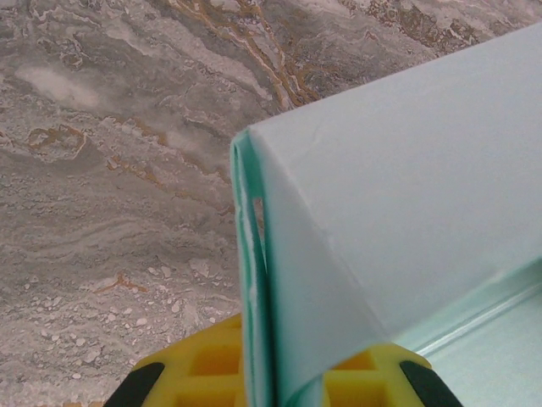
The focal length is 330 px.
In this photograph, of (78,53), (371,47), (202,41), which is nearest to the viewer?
(78,53)

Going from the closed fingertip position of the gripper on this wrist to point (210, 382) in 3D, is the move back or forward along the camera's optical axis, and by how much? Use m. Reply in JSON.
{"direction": "back", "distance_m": 0.036}

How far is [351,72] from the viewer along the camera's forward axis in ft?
0.681

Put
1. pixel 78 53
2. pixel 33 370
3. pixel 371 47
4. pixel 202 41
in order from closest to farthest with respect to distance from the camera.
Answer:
pixel 33 370 < pixel 78 53 < pixel 202 41 < pixel 371 47

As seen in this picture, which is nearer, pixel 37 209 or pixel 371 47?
pixel 37 209

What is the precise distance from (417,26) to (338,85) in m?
0.088

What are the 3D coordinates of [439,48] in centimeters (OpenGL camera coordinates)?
(11.9, 11.2, -23.9)

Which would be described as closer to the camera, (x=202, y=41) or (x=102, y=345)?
(x=102, y=345)

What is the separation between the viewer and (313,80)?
197mm

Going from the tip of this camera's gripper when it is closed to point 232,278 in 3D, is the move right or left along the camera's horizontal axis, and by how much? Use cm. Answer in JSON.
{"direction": "left", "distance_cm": 2.2}

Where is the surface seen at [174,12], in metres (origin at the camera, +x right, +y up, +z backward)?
(-0.053, 0.101, -0.173)

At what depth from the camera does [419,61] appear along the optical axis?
0.230 m

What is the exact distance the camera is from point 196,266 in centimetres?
15.9

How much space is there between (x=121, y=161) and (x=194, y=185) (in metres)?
0.035

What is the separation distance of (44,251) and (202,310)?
0.073 meters

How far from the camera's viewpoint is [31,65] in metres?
0.146

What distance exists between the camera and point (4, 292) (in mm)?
132

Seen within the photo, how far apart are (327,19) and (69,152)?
166mm

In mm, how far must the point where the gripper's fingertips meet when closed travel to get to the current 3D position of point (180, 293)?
78

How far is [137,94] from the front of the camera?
161 millimetres

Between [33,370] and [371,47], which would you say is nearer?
[33,370]

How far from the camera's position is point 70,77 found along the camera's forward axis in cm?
15.1

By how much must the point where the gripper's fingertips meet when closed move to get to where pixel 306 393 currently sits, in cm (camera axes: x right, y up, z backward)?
(0.4, 0.4, 3.9)

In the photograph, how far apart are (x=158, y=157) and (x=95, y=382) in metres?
0.102

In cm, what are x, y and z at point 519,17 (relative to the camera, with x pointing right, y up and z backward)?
(20.6, 15.7, -27.7)

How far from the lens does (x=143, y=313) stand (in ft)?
0.488

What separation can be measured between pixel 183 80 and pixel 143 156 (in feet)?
0.148
